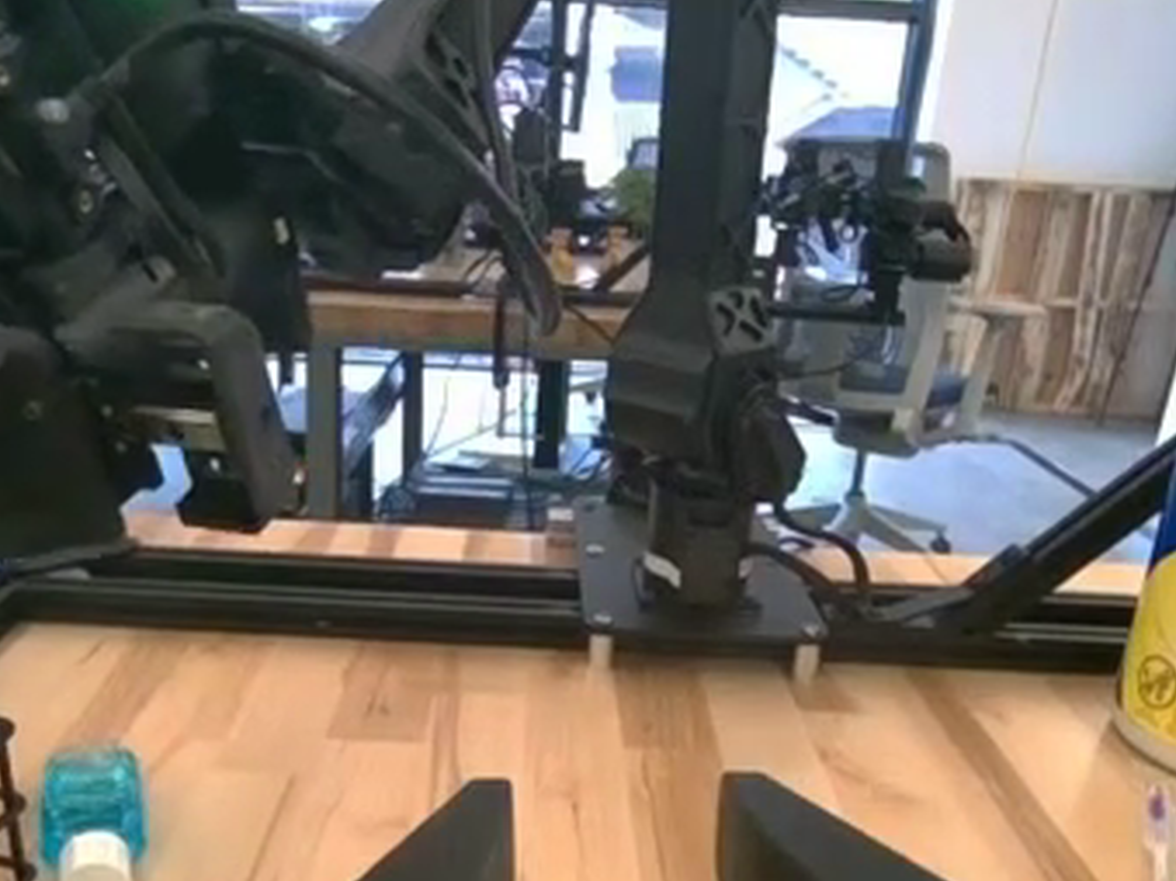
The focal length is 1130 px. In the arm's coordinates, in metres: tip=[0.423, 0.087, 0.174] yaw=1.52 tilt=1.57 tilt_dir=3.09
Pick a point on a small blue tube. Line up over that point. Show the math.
Small blue tube: pixel (91, 820)
Going straight down, the gripper lands: below the picture
Gap right in the picture ≈ -0.161 m
Gap up in the picture ≈ 0.256 m
Picture right, in the arm's axes = (cos(yaw), sin(yaw)) = (cos(1.52), sin(1.52)) = (0.051, 0.999)
Picture up, in the arm's axes = (-sin(yaw), cos(yaw)) = (-0.999, 0.051)
Move = gap right · picture right + gap up · picture up = -0.161 · (0.051, 0.999) + 0.256 · (-0.999, 0.051) = (-0.264, -0.148) m
New position = tip + move = (0.423, 0.087) + (-0.264, -0.148) = (0.159, -0.061) m
Distance to move = √((-0.264)² + (-0.148)²) = 0.303 m
Lined up to begin with (within 0.02 m)? 0.303 ≥ 0.02, so no
